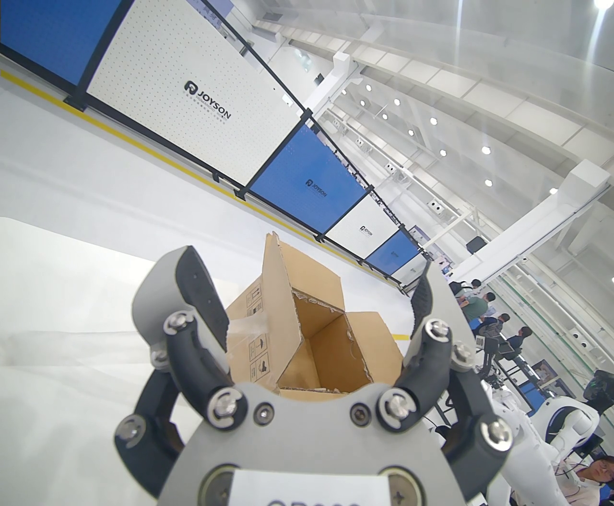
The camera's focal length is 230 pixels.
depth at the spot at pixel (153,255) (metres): 1.25
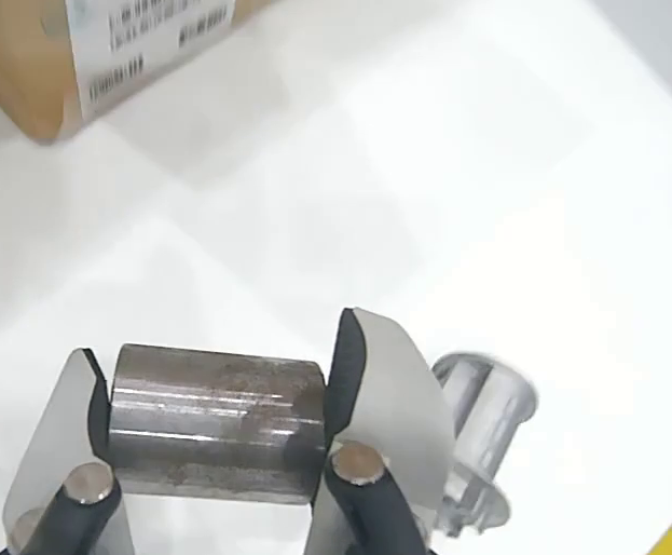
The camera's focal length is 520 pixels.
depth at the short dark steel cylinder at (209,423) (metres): 0.11
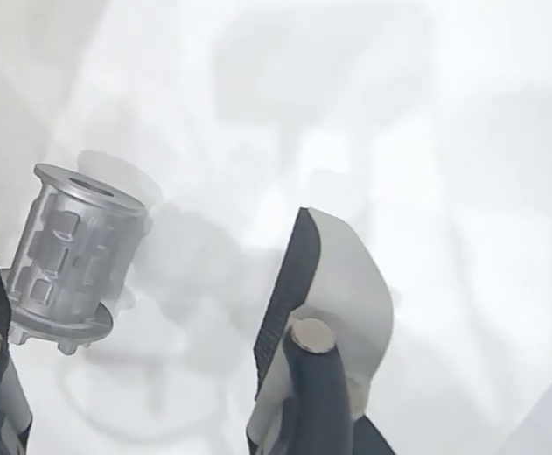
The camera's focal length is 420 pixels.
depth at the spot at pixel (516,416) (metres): 0.17
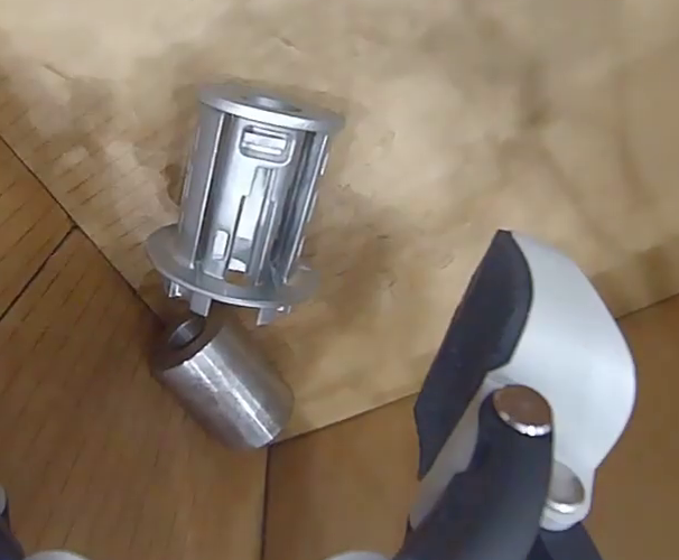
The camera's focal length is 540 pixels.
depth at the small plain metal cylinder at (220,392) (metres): 0.20
